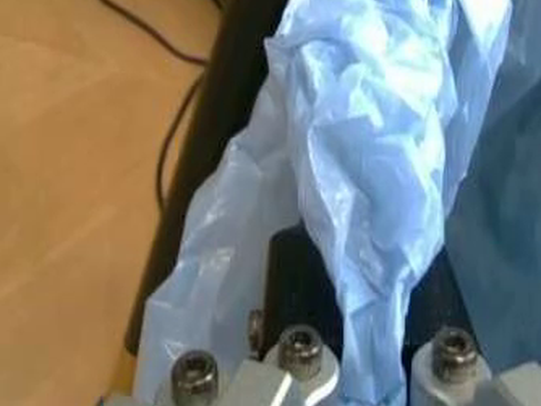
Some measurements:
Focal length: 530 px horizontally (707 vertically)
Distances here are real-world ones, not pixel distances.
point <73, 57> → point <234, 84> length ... 487 mm
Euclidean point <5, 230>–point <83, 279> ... 89 mm
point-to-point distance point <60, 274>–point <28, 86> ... 211 mm
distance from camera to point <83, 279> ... 579 mm
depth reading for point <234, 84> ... 318 mm
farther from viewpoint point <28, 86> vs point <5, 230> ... Point <28, 86>
